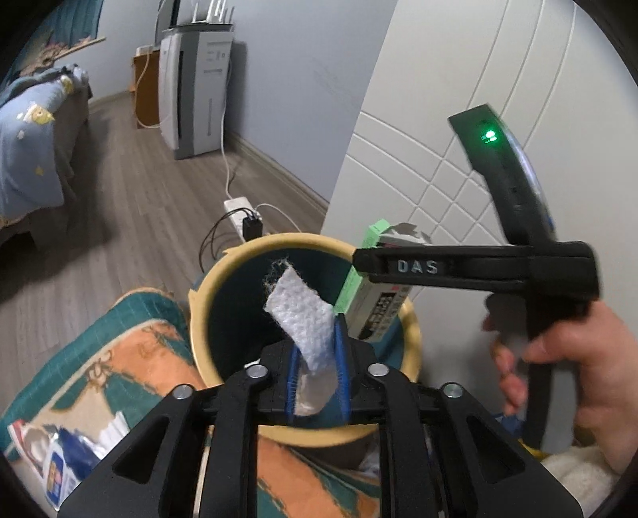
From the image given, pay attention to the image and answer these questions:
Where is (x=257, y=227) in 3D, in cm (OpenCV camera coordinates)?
(-15.1, -7.8, 58.8)

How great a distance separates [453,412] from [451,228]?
0.32 metres

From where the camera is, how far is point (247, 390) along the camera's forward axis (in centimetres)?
6.8

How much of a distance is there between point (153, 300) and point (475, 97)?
490 millimetres

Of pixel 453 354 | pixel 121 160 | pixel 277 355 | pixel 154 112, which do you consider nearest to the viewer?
pixel 277 355

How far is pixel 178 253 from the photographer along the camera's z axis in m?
0.58

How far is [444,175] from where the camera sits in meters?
0.30

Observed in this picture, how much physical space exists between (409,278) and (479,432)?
0.269 ft

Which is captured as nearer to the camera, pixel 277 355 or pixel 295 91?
pixel 277 355

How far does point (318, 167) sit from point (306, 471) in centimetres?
71.9

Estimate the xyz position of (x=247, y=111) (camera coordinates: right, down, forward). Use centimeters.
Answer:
(-28.8, -60.0, 84.1)

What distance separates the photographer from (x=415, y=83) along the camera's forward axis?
0.881 ft

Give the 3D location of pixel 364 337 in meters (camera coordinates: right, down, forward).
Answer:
(0.047, 0.081, 0.241)

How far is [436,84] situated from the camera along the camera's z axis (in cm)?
24.7

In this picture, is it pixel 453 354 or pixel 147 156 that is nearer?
pixel 453 354

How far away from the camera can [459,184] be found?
289 millimetres

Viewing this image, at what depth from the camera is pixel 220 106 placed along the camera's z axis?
83.2 centimetres

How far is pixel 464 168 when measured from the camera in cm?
27.5

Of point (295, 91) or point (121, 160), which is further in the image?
point (121, 160)

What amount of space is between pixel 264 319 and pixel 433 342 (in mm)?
323

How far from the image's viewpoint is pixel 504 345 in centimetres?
11.0

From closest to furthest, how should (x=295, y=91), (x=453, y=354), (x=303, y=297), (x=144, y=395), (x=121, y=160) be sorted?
(x=303, y=297) → (x=144, y=395) → (x=453, y=354) → (x=295, y=91) → (x=121, y=160)

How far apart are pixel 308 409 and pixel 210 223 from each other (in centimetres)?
66.5
